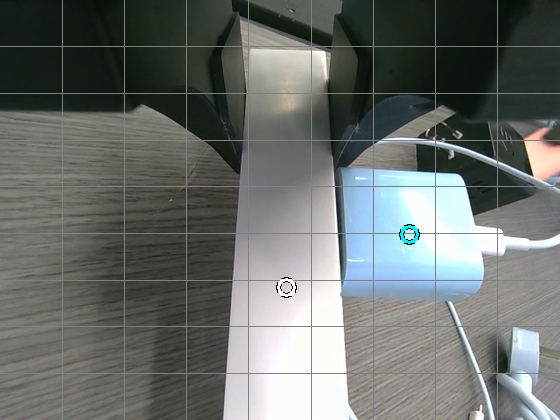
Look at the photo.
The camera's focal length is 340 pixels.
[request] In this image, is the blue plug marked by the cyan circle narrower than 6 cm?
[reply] yes
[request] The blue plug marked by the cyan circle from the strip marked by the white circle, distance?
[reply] approx 4.1 cm
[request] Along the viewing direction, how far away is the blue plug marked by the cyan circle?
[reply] Depth: 10.3 cm.
